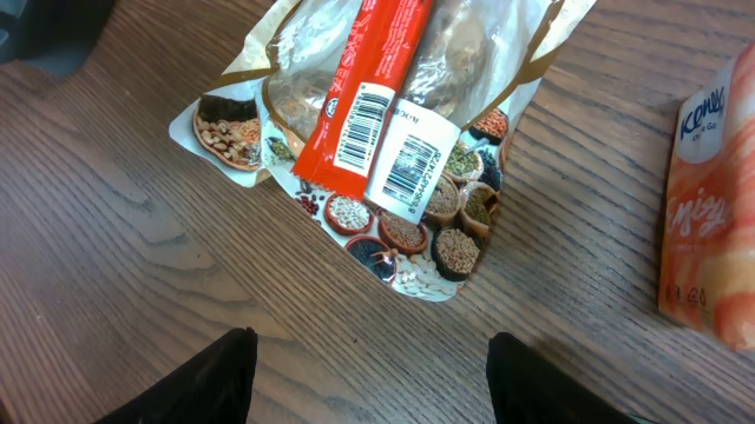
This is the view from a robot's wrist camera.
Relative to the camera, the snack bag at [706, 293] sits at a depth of ten centimetres.
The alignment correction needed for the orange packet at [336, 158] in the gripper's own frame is one centimetre to the left and three centimetres up.
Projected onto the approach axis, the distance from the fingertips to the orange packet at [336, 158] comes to seven centimetres.
